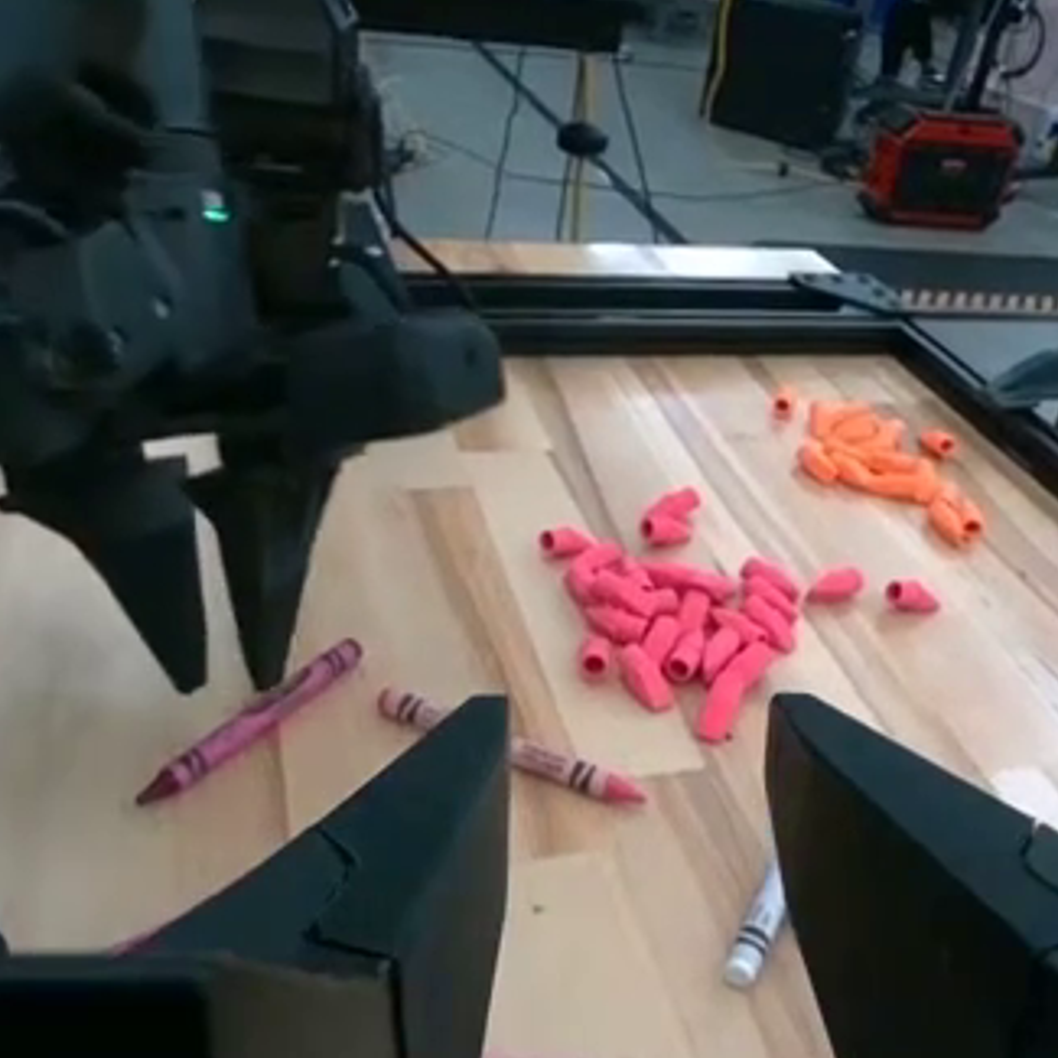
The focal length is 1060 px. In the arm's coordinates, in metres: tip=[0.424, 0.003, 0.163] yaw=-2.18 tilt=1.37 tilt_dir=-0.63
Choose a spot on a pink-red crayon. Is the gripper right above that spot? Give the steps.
Pink-red crayon: at (278, 704)
Where the gripper would land: below the image
Offset right in the image ≈ -0.081 m
Offset up in the image ≈ 0.177 m
Image right, in the arm's axes = (cos(yaw), sin(yaw)) = (cos(-2.18), sin(-2.18)) = (-0.572, -0.820)
Image up, in the arm's axes = (-sin(yaw), cos(yaw)) = (0.820, -0.572)
Move = offset right · image right + offset up · image up = -0.081 · (-0.572, -0.820) + 0.177 · (0.820, -0.572) = (0.191, -0.035) m
Target = tip + move = (0.424, 0.003) + (0.191, -0.035) = (0.615, -0.032) m
Distance to move = √(0.191² + (-0.035)²) = 0.194 m
Lined up (within 0.02 m)? 0.194 ≥ 0.02, so no
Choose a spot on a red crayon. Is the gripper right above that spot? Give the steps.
Red crayon: at (402, 704)
Where the gripper would land: below the image
Offset right in the image ≈ -0.042 m
Offset up in the image ≈ 0.183 m
Image right, in the arm's axes = (cos(yaw), sin(yaw)) = (cos(-2.18), sin(-2.18)) = (-0.572, -0.820)
Image up, in the arm's axes = (-sin(yaw), cos(yaw)) = (0.820, -0.572)
Move = offset right · image right + offset up · image up = -0.042 · (-0.572, -0.820) + 0.183 · (0.820, -0.572) = (0.174, -0.070) m
Target = tip + move = (0.424, 0.003) + (0.174, -0.070) = (0.598, -0.067) m
Distance to move = √(0.174² + (-0.070)²) = 0.188 m
Lined up (within 0.02 m)? 0.188 ≥ 0.02, so no
